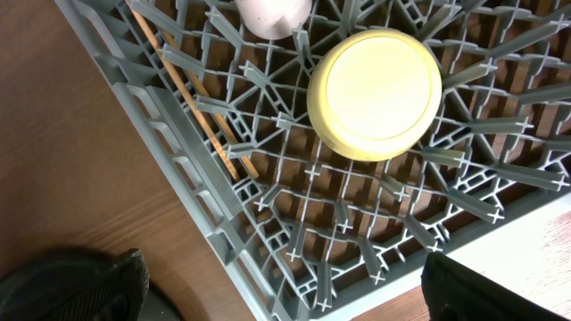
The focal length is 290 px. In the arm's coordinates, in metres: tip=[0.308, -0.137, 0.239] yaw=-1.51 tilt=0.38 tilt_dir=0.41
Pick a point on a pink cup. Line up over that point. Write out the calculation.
Pink cup: at (270, 16)
Going straight down, the gripper lands at: (311, 176)
Error right in the image ≈ -0.037 m
Error up in the image ≈ 0.152 m
Image right, in the arm's axes = (cos(yaw), sin(yaw)) = (cos(-1.51), sin(-1.51)) = (0.061, -0.998)
Image up, in the arm's axes = (-sin(yaw), cos(yaw)) = (0.998, 0.061)
Move = error right * image right + error up * image up = -0.037 * (0.061, -0.998) + 0.152 * (0.998, 0.061) = (0.149, 0.046) m
New position = tip + move = (0.308, -0.137) + (0.149, 0.046) = (0.457, -0.091) m
Distance to move = sqrt(0.149^2 + 0.046^2) = 0.156 m
Lined up before moving (within 0.02 m)? 0.156 >= 0.02, so no
